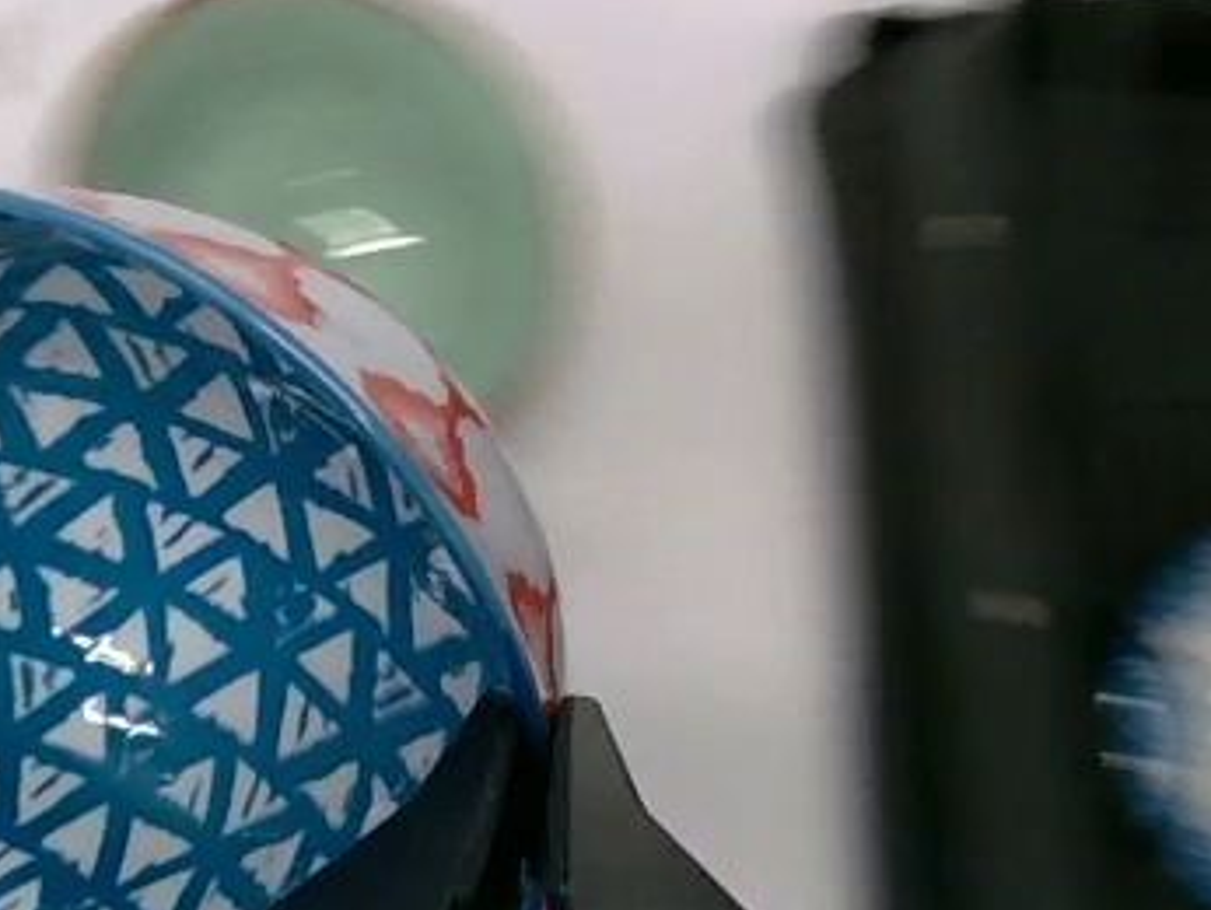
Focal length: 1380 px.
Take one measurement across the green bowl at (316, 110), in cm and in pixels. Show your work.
Actual size ≈ 13.3 cm
Edges: (137, 28), (554, 258)
Apparent size = √((554 - 137)² + (258 - 28)²) = 476 px
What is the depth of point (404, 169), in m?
0.37
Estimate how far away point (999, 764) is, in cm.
33.9
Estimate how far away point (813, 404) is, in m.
0.42
